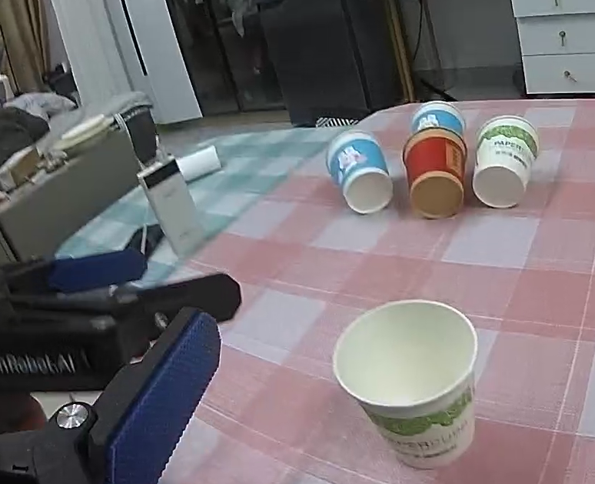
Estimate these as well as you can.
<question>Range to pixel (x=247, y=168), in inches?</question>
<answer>40.4 inches.</answer>
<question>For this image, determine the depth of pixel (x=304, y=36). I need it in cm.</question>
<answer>223.3 centimetres.</answer>
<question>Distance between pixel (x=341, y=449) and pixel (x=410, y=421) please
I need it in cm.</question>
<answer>8.3 centimetres.</answer>
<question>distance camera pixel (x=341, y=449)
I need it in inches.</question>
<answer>10.4 inches.</answer>
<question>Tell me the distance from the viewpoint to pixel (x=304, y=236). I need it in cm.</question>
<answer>48.0 centimetres.</answer>
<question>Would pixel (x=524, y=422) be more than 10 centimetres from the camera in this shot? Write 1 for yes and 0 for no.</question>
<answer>1</answer>
